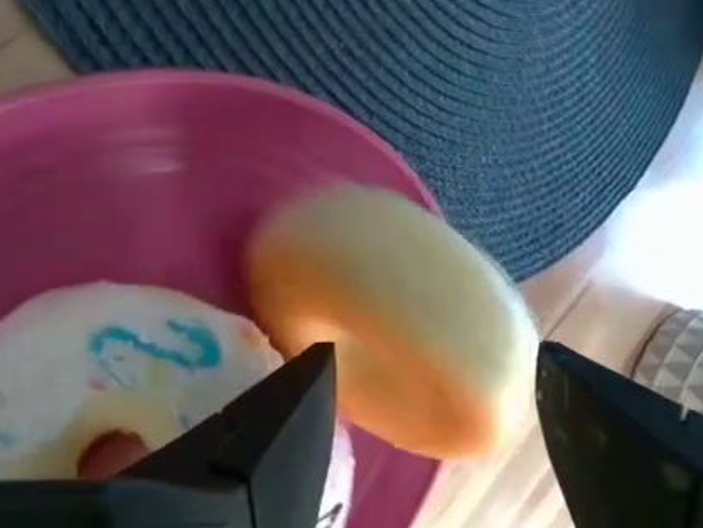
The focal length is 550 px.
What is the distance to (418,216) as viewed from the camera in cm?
13.1

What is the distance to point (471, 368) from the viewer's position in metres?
0.117

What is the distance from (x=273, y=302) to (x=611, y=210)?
21.1cm

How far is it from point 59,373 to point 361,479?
0.124 m

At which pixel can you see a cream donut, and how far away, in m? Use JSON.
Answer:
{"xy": [390, 329], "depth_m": 0.121}

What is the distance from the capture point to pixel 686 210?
1.108 ft

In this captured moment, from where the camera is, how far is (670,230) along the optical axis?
329 mm

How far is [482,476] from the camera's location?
27.0 cm

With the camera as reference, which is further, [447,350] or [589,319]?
[589,319]

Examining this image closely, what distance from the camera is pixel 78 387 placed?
0.103 meters

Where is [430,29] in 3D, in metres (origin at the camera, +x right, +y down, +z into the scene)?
(0.027, -0.078, 0.181)

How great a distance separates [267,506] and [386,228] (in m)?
0.075

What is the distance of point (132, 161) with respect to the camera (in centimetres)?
12.8

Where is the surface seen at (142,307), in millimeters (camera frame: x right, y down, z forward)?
(-42, 9, 113)

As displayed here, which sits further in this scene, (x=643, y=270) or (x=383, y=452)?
(x=643, y=270)

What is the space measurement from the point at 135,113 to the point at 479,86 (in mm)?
128

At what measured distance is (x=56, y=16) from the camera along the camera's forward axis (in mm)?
121

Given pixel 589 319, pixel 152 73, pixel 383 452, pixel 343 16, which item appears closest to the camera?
pixel 152 73
